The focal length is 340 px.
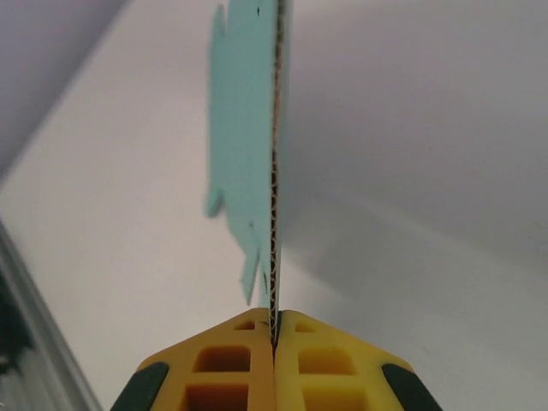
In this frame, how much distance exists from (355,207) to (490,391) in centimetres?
15.5

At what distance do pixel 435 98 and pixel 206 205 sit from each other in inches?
9.86

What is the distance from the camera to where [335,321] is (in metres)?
0.265

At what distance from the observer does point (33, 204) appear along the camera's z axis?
565mm

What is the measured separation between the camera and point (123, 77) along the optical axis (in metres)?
0.574

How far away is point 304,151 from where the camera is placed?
338mm

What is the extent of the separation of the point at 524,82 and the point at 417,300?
0.626ft

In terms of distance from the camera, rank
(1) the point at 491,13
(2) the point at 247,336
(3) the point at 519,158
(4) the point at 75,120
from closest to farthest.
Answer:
1. (2) the point at 247,336
2. (3) the point at 519,158
3. (1) the point at 491,13
4. (4) the point at 75,120

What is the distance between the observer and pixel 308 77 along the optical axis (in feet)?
1.214

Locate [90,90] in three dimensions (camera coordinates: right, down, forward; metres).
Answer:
(-0.345, -0.213, 0.616)

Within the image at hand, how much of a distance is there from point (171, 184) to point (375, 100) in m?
0.255

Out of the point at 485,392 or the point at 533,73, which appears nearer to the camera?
the point at 485,392

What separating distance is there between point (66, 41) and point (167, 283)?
562 millimetres

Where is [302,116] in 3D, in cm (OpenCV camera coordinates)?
(2.8, -9.4, 35.4)

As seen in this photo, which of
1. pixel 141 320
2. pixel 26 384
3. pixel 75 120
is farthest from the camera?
pixel 75 120

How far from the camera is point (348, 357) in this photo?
69 mm

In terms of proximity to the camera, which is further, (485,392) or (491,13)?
(491,13)

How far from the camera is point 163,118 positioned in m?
0.474

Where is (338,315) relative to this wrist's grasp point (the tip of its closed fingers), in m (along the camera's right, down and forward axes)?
(0.049, 0.052, 0.171)

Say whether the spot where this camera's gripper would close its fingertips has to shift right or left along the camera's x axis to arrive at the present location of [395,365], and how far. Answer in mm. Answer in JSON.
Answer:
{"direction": "right", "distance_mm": 22}

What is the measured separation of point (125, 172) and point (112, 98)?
0.179 meters

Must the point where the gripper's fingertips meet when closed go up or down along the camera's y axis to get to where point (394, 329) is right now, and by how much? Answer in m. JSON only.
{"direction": "down", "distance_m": 0.055}

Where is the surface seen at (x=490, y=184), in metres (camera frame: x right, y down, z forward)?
(0.159, -0.015, 0.246)

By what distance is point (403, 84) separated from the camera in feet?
1.018

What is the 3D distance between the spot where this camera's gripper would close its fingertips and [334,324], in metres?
0.186

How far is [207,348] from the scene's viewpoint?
71 mm

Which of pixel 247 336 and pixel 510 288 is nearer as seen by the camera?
pixel 247 336
